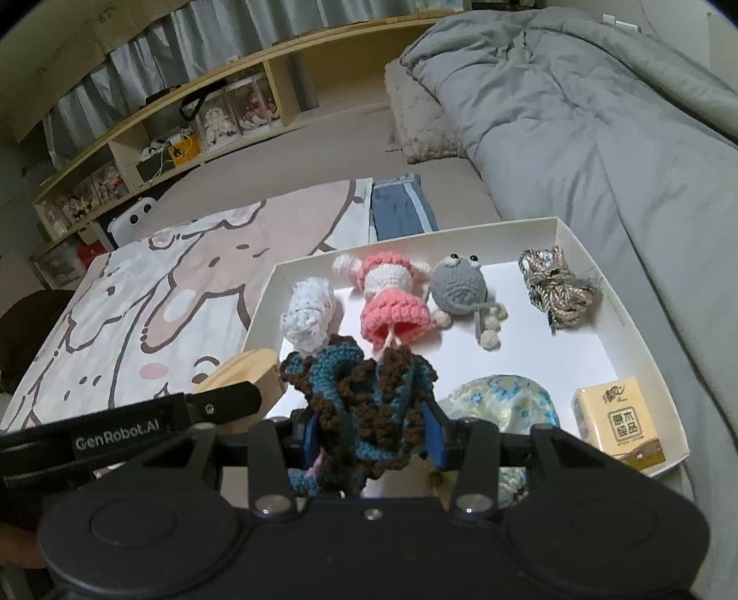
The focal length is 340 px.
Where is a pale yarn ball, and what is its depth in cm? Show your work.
Position in the image: (308, 314)
Opposite edges: (285, 310), (332, 320)
Apparent span = √((332 - 285)² + (320 - 310)²) = 48 px
True span ≈ 4.6 cm
Depth = focal length × true span / apparent span = 340 × 4.6 / 48 = 32.6 cm
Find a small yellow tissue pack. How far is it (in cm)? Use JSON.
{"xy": [621, 423], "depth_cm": 18.2}
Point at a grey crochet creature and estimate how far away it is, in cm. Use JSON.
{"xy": [459, 286], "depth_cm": 28.7}
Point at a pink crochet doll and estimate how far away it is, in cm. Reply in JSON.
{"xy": [392, 300], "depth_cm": 28.8}
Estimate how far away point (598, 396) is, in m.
0.201
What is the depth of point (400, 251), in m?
0.351
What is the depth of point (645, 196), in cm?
22.5
